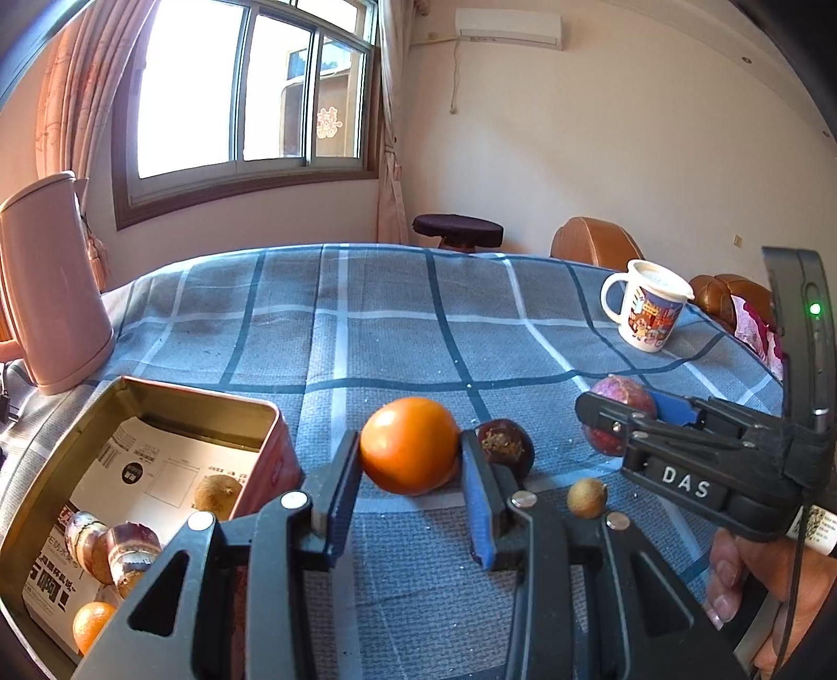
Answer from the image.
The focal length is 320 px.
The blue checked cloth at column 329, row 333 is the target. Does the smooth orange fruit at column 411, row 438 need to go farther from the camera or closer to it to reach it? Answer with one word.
farther
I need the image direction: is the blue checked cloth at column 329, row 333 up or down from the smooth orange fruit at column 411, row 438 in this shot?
up
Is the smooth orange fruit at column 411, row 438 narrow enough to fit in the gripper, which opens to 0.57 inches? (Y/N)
N
